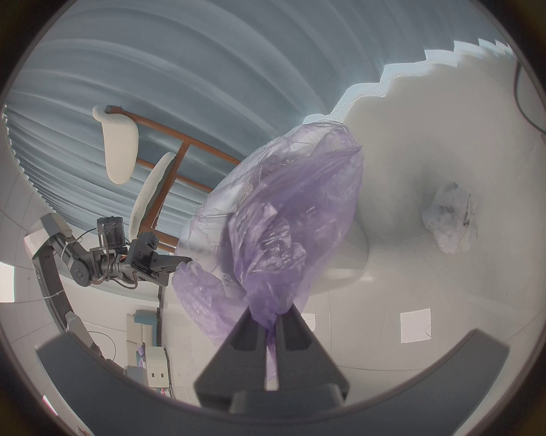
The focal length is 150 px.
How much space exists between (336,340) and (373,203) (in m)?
0.314

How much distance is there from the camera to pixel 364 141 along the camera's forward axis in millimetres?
357

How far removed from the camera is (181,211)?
110.2 cm

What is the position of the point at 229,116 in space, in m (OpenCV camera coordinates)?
(-0.176, -0.414, 0.515)

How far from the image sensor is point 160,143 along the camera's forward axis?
0.557 metres

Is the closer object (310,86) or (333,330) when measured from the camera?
(333,330)

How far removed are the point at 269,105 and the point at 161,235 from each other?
580 millimetres

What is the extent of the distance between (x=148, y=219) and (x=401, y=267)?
0.636 meters

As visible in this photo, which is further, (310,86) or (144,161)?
(144,161)

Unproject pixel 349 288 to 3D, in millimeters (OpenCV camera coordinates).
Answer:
(158, 144, 265)

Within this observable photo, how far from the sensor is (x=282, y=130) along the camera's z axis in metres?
0.555

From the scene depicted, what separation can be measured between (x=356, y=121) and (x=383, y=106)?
0.105 metres

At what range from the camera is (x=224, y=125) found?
52.5 cm

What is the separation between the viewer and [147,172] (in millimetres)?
673

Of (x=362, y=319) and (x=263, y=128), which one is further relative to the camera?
(x=263, y=128)

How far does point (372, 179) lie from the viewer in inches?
12.58

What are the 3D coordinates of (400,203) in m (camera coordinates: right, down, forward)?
(0.272, -0.032, 0.254)

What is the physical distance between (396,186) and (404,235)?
11.3 cm

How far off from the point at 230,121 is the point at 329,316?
2.377ft

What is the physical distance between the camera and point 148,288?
258.8 cm

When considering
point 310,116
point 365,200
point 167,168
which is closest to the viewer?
point 365,200

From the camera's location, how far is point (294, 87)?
0.414m

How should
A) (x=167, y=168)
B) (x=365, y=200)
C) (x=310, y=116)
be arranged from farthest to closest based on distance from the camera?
(x=310, y=116) → (x=167, y=168) → (x=365, y=200)
